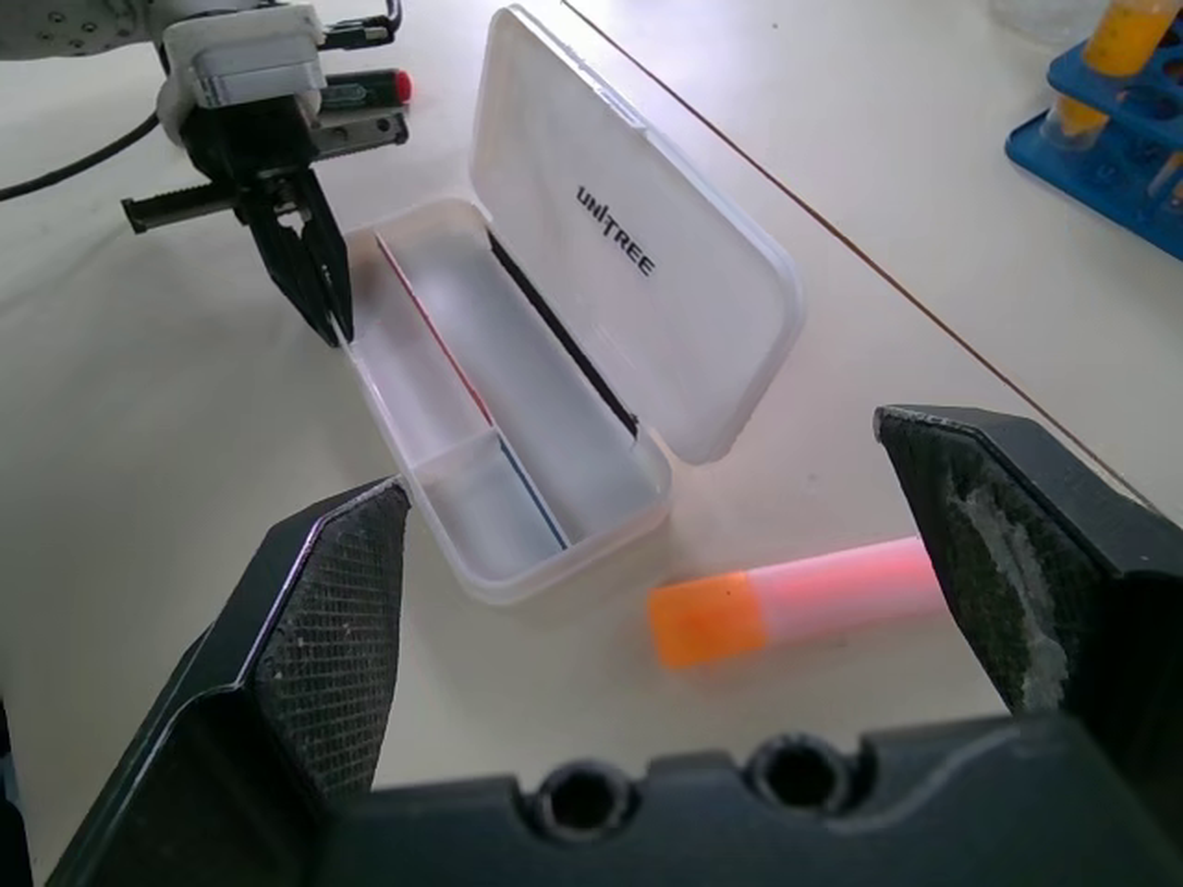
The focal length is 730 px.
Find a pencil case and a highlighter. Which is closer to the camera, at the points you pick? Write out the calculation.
Pencil case: pixel (557, 396), depth ≈ 30.7 cm
Highlighter: pixel (795, 599), depth ≈ 25.6 cm
Comparison: 25.6 < 30.7
Closer: highlighter
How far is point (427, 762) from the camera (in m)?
0.229
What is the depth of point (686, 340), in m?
0.246
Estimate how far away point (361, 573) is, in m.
0.085
